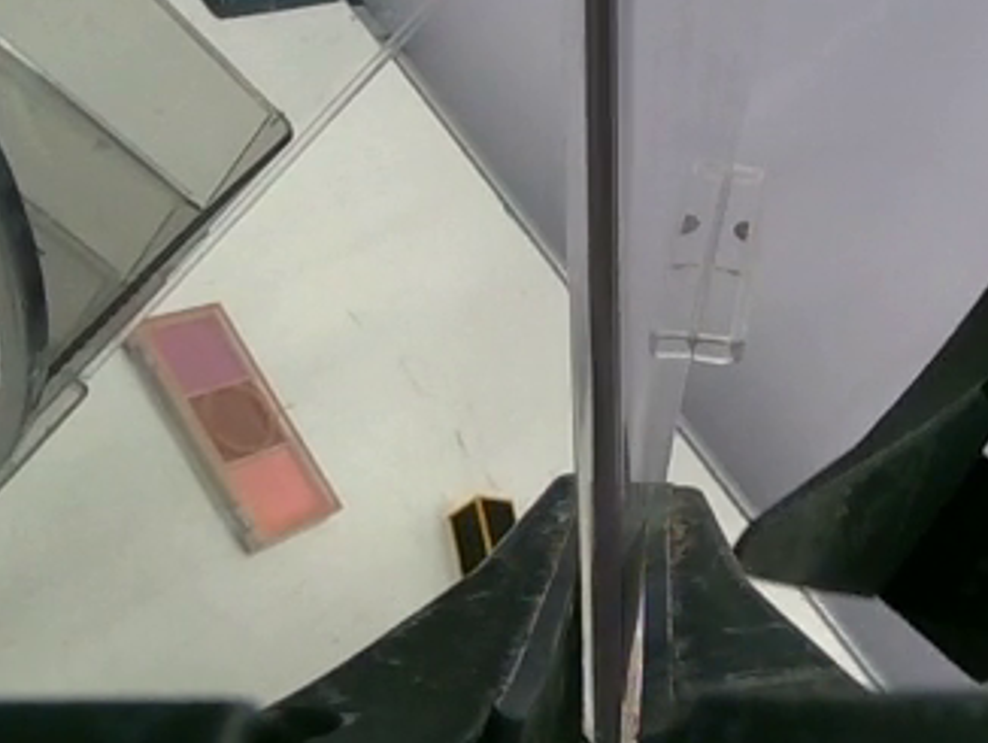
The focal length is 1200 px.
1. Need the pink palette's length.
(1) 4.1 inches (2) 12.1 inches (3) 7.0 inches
1
